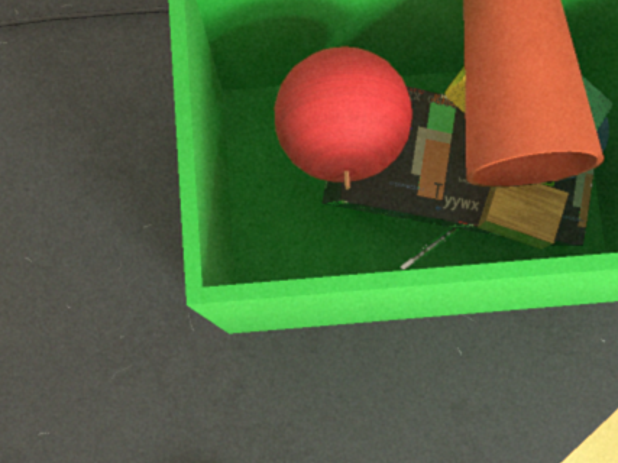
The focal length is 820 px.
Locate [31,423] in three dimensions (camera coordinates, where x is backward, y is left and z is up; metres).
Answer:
(-0.608, 0.207, -0.143)

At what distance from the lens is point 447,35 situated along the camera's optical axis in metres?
0.586

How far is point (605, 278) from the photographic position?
0.450 m

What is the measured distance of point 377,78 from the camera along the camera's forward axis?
46.4 cm

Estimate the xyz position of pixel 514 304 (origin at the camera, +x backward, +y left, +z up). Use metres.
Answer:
(-0.576, -0.144, -0.051)

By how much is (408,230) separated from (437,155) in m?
0.094

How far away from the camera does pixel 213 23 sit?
53.5 cm

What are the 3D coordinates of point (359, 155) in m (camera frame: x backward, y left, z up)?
(-0.469, -0.029, 0.043)

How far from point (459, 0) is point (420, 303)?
19.7cm

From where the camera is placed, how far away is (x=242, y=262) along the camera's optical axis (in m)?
0.628

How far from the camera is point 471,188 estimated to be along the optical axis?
56.1 cm

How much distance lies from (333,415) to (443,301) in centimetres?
15.4

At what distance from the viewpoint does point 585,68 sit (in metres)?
0.643

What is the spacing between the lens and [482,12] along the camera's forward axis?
462 mm

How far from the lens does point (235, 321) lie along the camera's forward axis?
0.525 meters
